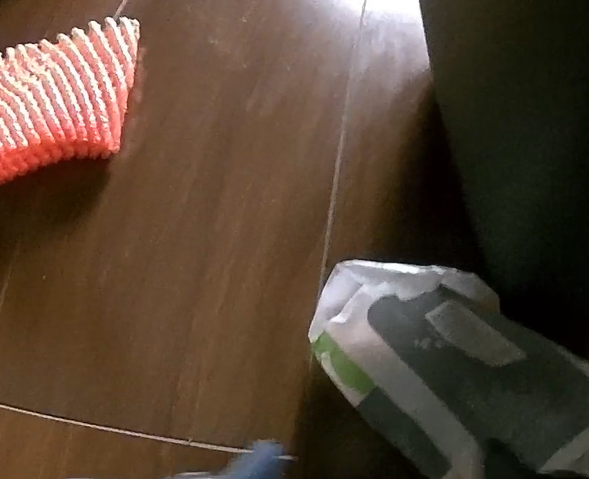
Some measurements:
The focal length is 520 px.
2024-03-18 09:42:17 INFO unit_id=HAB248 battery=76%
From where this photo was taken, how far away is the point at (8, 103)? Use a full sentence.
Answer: The estimated depth of the point at (8, 103) from the camera is 21.6 cm.
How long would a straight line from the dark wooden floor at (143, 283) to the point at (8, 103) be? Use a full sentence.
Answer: The vector from the dark wooden floor at (143, 283) to the point at (8, 103) has a length of 11.5 cm.
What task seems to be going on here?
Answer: It looks like a gripper may be about to pick up items from the floor, though the exact task isn't clear.
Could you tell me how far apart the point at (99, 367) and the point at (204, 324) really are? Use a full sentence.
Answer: The point at (204, 324) lies at a distance from the point at (99, 367) of about 4.6 cm.
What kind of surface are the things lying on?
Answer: Dark brown wood-look floor
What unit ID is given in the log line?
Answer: HAB248
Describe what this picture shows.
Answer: A crumpled grey, white and green bag or wrapper and a red-orange and white ridged, net-like item lie on a dark brown floor, with a large dark object at the right.
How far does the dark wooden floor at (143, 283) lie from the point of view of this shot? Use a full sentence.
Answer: The z-distance from the camera to the dark wooden floor at (143, 283) is 20.5 cm.
